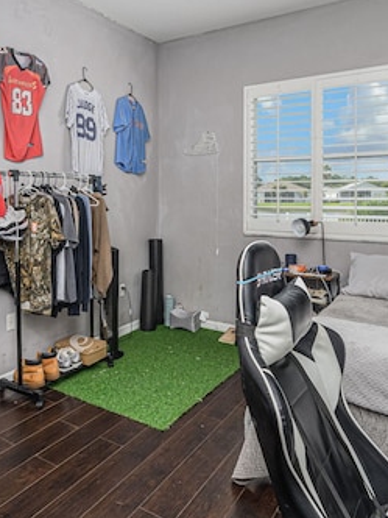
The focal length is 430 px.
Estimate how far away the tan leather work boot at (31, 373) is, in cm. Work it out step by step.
Edges: (13, 376), (45, 376)
Real size ≈ 21.9 cm
Size in pixels = 45 − 13 = 32 px
Depth = focal length × real size ÷ size in pixels = 430 × 21.9 ÷ 32 = 294.3 cm
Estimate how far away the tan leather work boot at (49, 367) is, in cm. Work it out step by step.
Edges: (47, 352), (54, 382)
Real size ≈ 22.0 cm
Size in pixels = √((54 − 47)² + (382 − 352)²) = 31 px
Depth = focal length × real size ÷ size in pixels = 430 × 22.0 ÷ 31 = 305.2 cm
